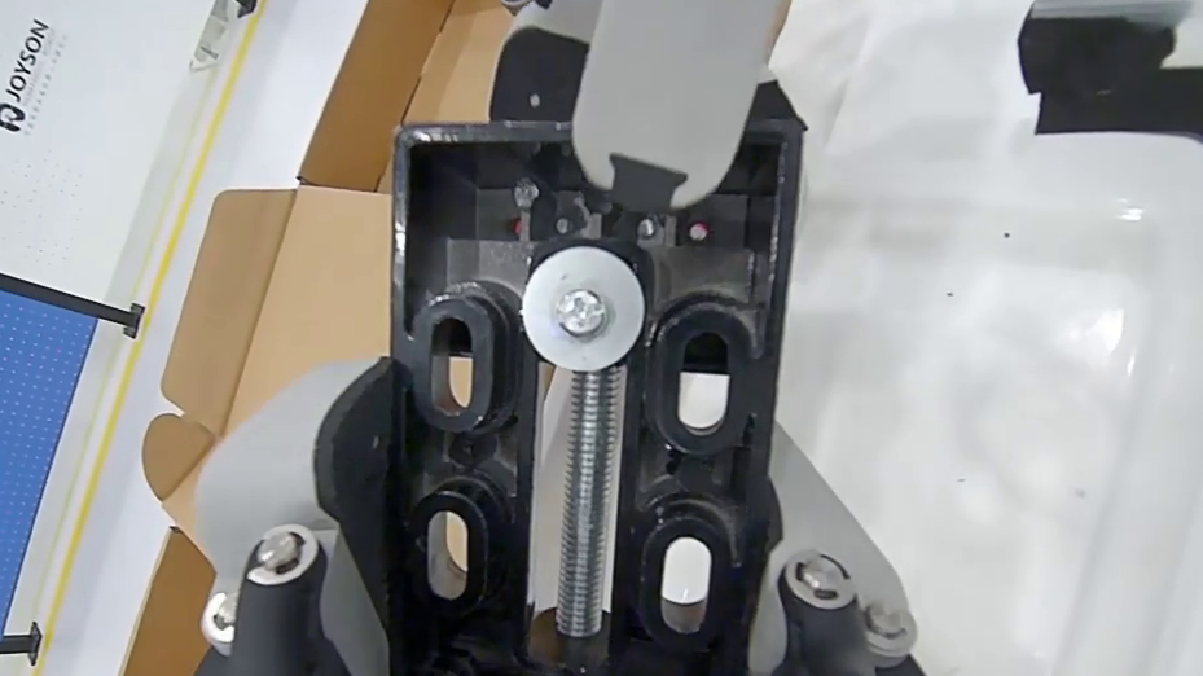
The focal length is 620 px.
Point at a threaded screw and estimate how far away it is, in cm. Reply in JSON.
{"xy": [582, 495], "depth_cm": 10.1}
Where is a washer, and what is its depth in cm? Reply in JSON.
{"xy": [582, 315], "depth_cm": 9.6}
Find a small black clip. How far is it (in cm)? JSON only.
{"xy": [1125, 80], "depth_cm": 17.7}
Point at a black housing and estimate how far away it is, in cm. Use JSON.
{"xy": [459, 443], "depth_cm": 10.6}
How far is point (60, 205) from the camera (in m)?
2.233
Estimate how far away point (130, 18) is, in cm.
225.0
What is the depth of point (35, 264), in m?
2.213
